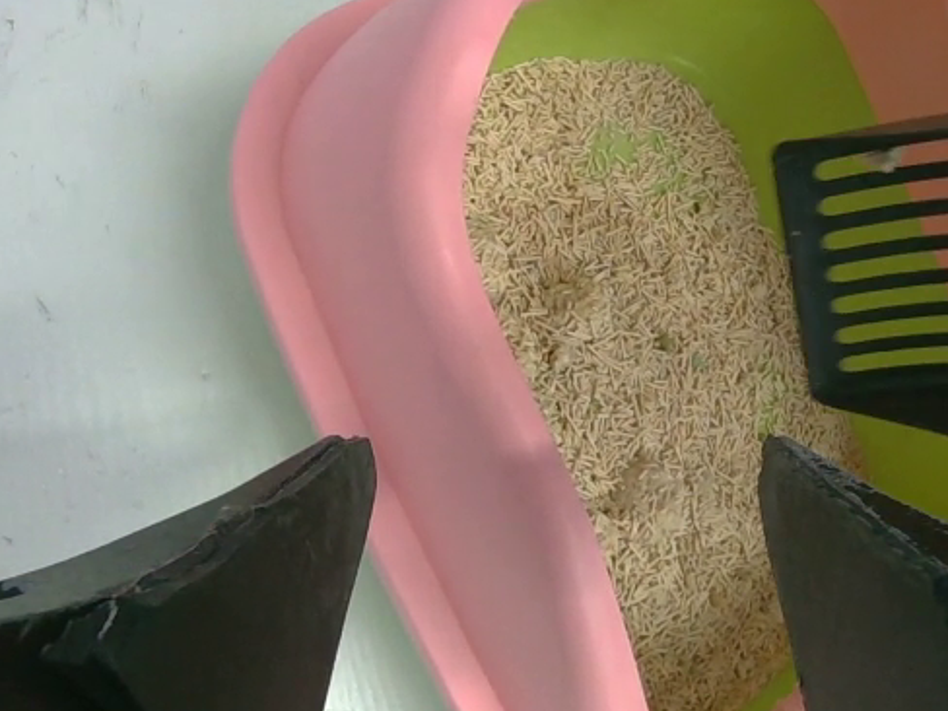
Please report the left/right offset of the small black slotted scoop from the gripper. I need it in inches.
It's 4.3 inches to the right.
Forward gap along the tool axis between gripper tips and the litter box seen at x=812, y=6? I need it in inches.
It's 9.1 inches.
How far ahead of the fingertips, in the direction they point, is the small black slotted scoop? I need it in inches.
Estimated 3.2 inches.
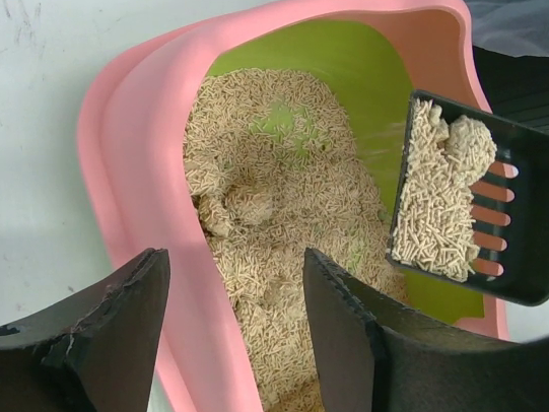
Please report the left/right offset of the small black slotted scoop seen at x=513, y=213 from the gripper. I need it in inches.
It's 6.5 inches to the right.
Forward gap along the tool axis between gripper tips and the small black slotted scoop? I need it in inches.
It's 2.7 inches.
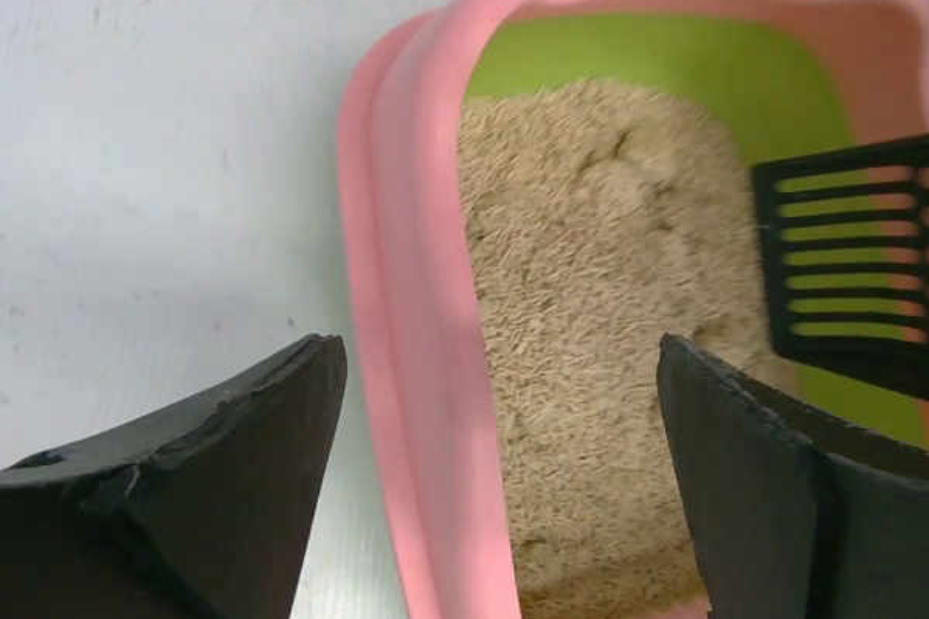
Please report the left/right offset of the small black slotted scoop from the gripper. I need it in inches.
It's 6.3 inches to the right.
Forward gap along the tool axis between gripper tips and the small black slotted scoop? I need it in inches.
It's 3.4 inches.
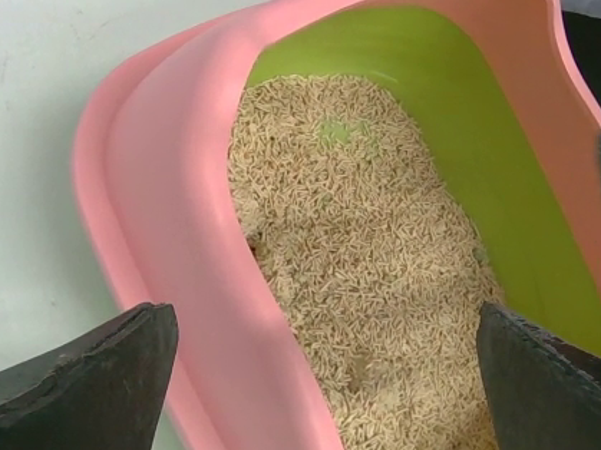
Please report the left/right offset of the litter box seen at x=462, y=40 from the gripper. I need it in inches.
It's 3.3 inches to the right.
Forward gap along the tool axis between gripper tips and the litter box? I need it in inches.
It's 9.4 inches.
